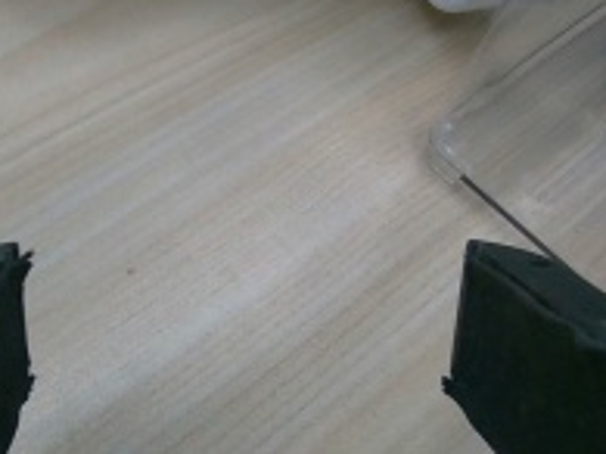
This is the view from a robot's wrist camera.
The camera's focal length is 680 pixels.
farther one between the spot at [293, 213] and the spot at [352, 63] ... The spot at [352, 63].
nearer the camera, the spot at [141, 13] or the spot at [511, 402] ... The spot at [511, 402].
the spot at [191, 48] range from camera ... 0.17 m.
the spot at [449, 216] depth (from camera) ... 0.16 m.
